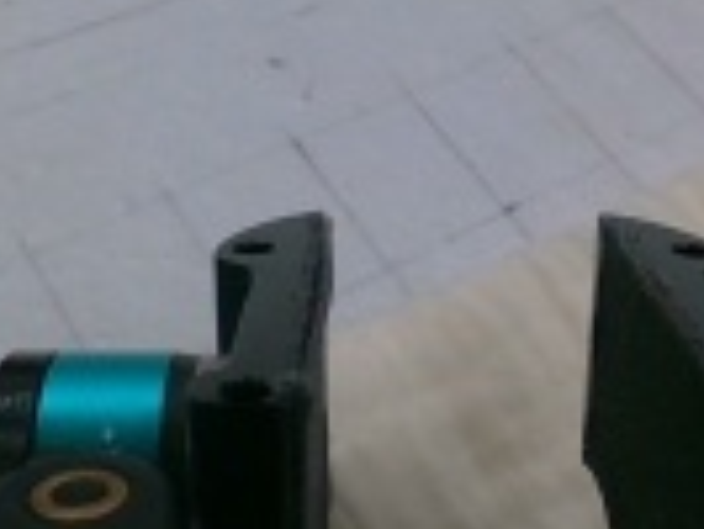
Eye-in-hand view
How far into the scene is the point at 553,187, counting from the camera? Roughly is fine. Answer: 160 millimeters
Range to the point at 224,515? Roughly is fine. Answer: 75 millimeters
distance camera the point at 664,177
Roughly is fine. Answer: 164 millimeters
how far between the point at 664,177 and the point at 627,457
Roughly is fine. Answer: 79 millimeters
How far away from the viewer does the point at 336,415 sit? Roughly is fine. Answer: 136 millimeters
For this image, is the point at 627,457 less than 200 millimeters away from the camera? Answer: yes
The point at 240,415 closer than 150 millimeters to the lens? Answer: yes
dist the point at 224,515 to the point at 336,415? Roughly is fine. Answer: 61 millimeters
